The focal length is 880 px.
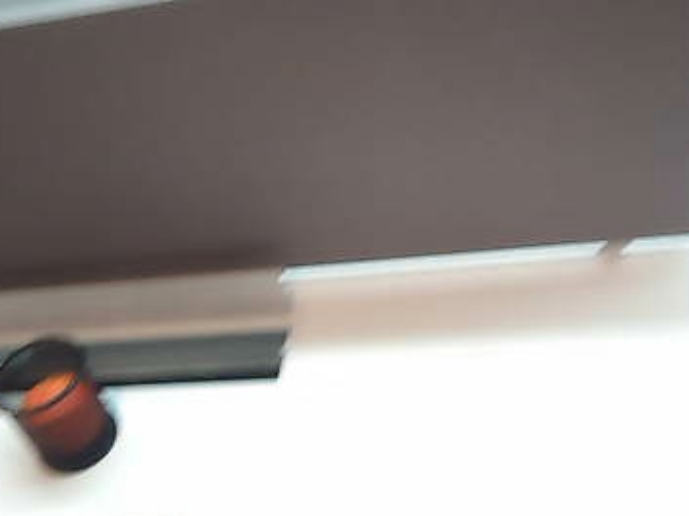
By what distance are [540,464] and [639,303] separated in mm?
198

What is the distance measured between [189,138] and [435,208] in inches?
9.35

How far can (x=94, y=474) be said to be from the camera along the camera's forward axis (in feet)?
2.62

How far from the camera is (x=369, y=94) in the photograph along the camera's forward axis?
748mm

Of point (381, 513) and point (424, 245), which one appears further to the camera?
point (424, 245)

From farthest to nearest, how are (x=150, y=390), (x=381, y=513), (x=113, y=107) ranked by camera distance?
(x=150, y=390) > (x=113, y=107) > (x=381, y=513)

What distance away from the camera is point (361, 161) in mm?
800

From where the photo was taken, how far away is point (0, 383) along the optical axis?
33.09 inches

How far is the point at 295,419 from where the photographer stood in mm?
798

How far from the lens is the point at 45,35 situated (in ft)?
2.40

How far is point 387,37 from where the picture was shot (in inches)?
27.95

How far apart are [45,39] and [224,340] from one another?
1.106ft

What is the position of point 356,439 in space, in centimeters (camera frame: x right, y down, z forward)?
(1.0, 15.8, 76.8)

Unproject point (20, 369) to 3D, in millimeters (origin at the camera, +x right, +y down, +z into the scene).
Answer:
(-338, 117, 903)

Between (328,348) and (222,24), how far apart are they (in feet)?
1.06

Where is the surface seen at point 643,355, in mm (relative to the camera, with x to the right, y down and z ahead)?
(256, 85, 776)

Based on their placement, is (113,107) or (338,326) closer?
(113,107)

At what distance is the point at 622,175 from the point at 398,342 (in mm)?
249

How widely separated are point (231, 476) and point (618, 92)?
0.46 metres

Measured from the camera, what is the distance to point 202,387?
0.85 m

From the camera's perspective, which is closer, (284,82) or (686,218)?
(284,82)

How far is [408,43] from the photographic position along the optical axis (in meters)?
0.71

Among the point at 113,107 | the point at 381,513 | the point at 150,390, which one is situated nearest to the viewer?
the point at 381,513
